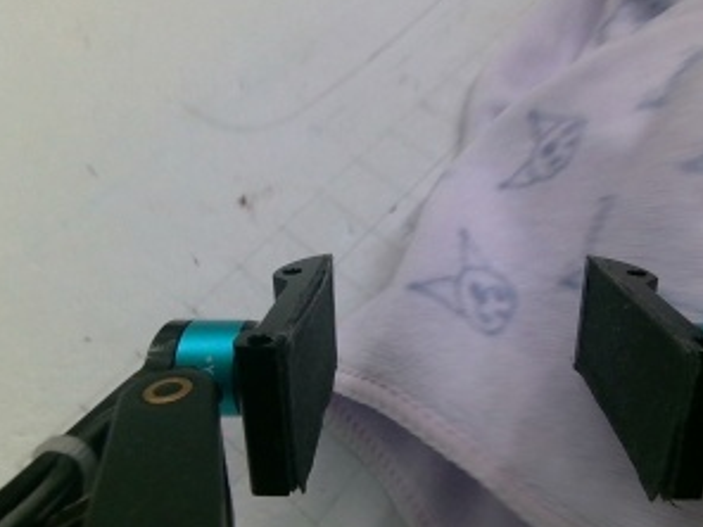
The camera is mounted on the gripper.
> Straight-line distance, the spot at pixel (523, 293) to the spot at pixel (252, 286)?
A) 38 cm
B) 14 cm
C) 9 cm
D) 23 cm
C
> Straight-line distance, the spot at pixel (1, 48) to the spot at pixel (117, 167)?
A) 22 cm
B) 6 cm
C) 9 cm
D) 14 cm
C
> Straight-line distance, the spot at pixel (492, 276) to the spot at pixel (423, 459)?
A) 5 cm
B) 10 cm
A
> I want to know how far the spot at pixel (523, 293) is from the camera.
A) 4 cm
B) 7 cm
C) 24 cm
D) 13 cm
D
